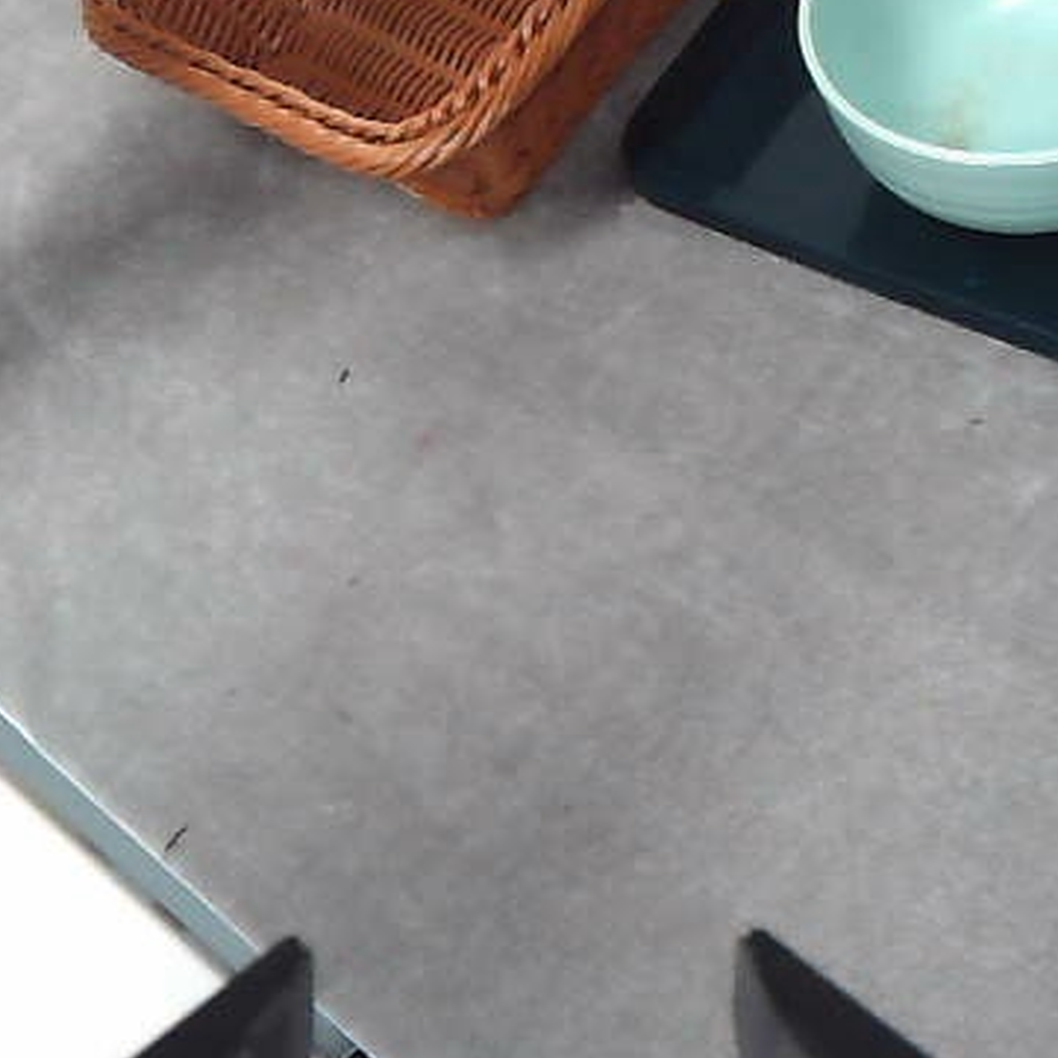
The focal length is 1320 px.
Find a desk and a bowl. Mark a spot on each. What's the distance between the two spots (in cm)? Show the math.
Desk: pixel (583, 606), depth ≈ 36.8 cm
Bowl: pixel (1053, 80), depth ≈ 37.8 cm
Gap across the image ≈ 20.1 cm
Depth gap = 37.8 - 36.8 = 1.0 cm
Total distance = √(gap across the image² + depth gap²) = √(20.1² + 1.0²) = 20.1 cm
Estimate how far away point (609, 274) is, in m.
0.41
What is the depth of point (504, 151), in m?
0.40
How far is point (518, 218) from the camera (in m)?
0.43
